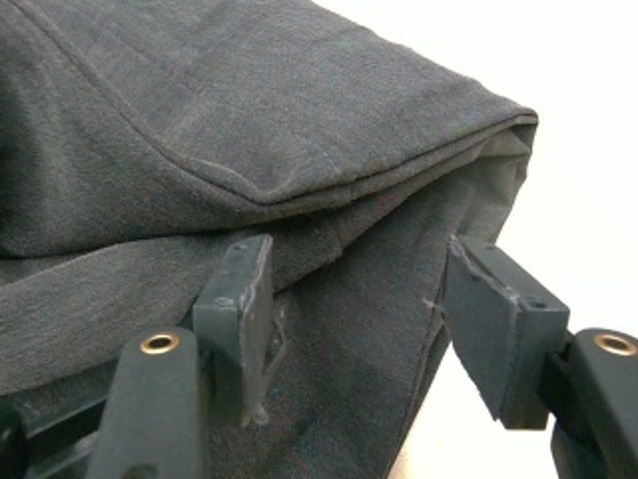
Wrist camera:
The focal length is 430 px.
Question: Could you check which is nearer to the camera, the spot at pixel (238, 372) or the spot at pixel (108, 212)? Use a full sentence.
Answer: In this photo, of the spot at pixel (238, 372) and the spot at pixel (108, 212), the one closer to the camera is the spot at pixel (238, 372).

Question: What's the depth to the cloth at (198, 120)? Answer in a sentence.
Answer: The distance between the camera and the cloth at (198, 120) comes out to 161 millimetres.

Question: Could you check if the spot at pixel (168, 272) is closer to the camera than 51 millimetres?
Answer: No.

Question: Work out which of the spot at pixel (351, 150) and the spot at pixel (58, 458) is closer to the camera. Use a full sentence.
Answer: In this photo, of the spot at pixel (351, 150) and the spot at pixel (58, 458), the one closer to the camera is the spot at pixel (58, 458).

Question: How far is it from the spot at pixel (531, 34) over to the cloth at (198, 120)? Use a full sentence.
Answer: The spot at pixel (531, 34) and the cloth at (198, 120) are 206 millimetres apart.

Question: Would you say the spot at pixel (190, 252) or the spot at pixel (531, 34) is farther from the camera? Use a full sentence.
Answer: Between the spot at pixel (190, 252) and the spot at pixel (531, 34), the greater distance from the camera belongs to the spot at pixel (531, 34).

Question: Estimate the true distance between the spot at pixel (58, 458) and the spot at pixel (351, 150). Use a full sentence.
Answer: Measured in 3D, the distance from the spot at pixel (58, 458) to the spot at pixel (351, 150) is 94 millimetres.

